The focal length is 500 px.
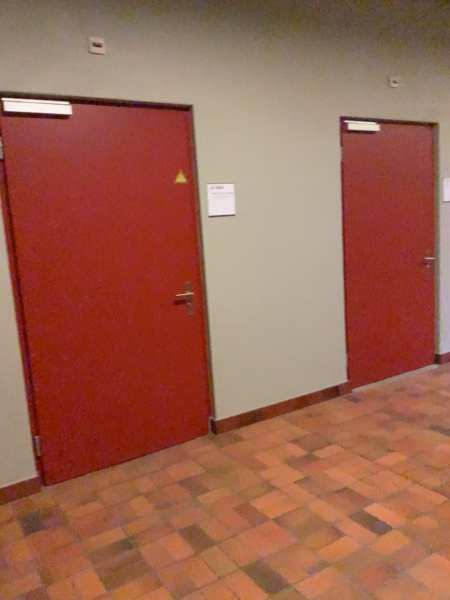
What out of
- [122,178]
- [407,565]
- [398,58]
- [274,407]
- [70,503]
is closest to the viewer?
[407,565]

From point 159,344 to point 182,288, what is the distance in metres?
0.40

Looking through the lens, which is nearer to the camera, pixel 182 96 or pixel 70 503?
pixel 70 503

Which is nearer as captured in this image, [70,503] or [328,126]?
[70,503]

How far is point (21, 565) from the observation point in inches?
86.3

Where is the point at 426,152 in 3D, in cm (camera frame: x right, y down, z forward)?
(181, -126, 445)

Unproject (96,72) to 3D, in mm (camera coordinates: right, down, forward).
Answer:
(-722, -1246, 2809)

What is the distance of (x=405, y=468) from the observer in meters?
2.77

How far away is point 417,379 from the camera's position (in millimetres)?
4219

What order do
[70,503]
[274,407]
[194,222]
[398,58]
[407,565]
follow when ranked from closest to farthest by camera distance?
[407,565], [70,503], [194,222], [274,407], [398,58]

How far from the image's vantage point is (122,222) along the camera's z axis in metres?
3.00

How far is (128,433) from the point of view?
314 cm

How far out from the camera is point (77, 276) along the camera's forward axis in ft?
9.48

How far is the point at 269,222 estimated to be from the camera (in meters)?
3.56

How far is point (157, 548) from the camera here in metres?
2.24

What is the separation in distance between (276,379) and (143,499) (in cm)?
142

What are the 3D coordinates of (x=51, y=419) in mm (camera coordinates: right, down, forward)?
(-994, 727, 2869)

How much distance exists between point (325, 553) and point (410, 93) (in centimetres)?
368

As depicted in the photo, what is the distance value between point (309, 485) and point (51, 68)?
2641mm

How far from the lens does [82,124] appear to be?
282 centimetres

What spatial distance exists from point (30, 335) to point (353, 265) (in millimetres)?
2552

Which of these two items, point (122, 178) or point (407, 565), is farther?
point (122, 178)

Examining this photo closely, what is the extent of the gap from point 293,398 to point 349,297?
95 centimetres
